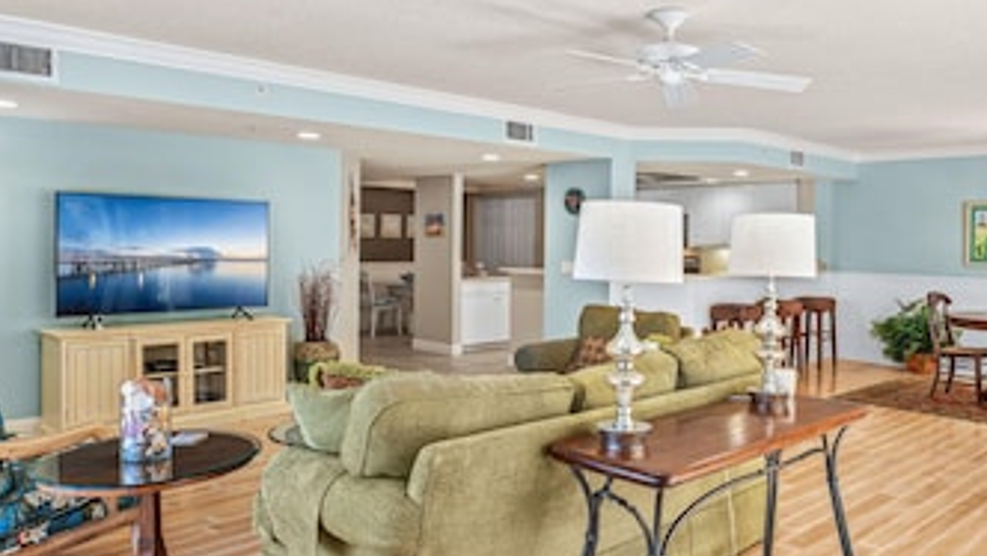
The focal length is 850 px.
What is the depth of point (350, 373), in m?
3.660
